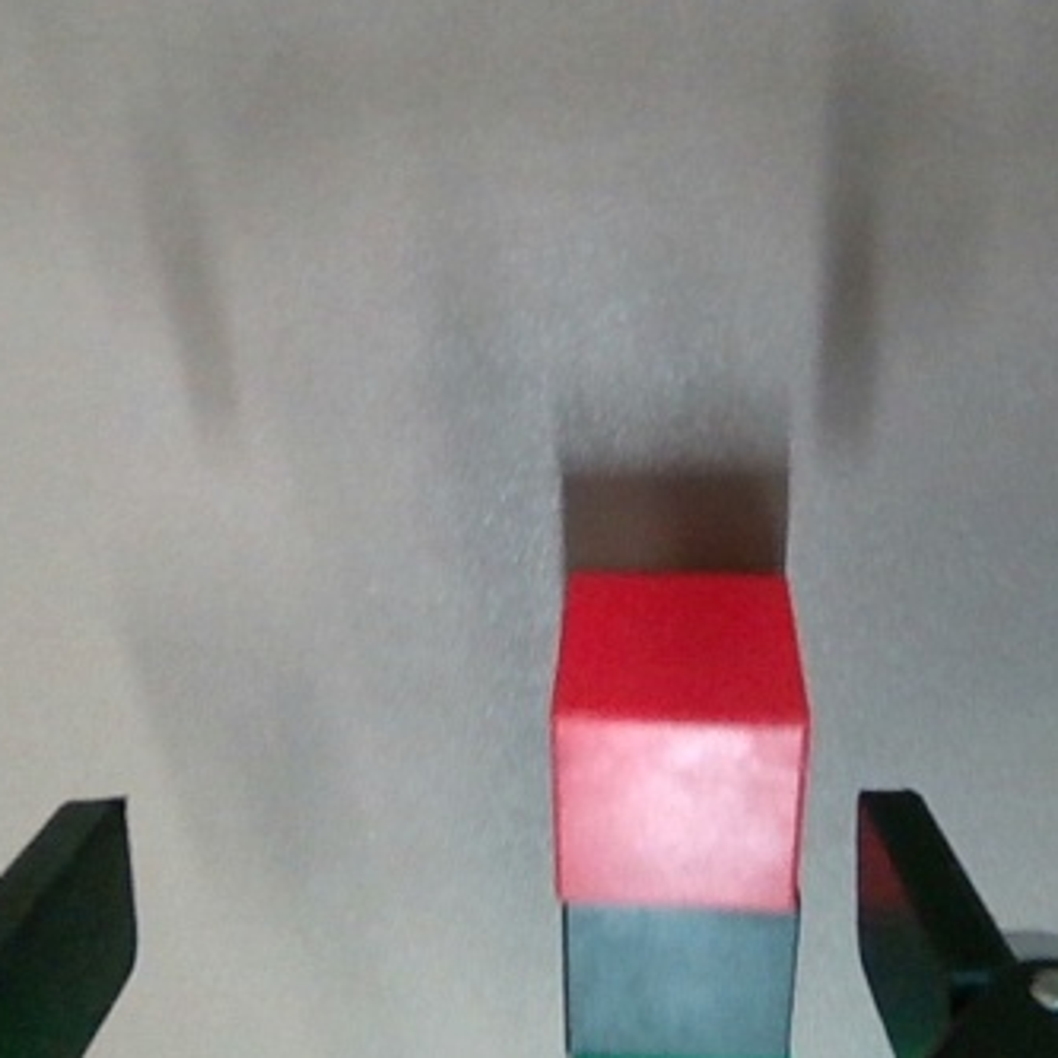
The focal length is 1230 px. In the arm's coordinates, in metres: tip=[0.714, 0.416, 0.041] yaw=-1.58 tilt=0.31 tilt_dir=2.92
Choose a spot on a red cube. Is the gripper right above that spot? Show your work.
Red cube: pixel (678, 681)
Where the gripper would land: (524, 629)
Offset right in the image ≈ 0.025 m
Offset up in the image ≈ 0.012 m (measured in the arm's xy plane; from this camera angle, the point appears below the landing spot)
Image right, in the arm's axes = (cos(yaw), sin(yaw)) = (cos(-1.58), sin(-1.58)) = (-0.009, -1.000)
Image up, in the arm's axes = (-sin(yaw), cos(yaw)) = (1.000, -0.009)
Move = offset right × image right + offset up × image up = 0.025 × (-0.009, -1.000) + 0.012 × (1.000, -0.009) = (0.012, -0.025) m
Target = tip + move = (0.714, 0.416) + (0.012, -0.025) = (0.726, 0.391) m
Distance to move = √(0.012² + (-0.025)²) = 0.028 m
Lined up (within 0.02 m)? 0.028 ≥ 0.02, so no
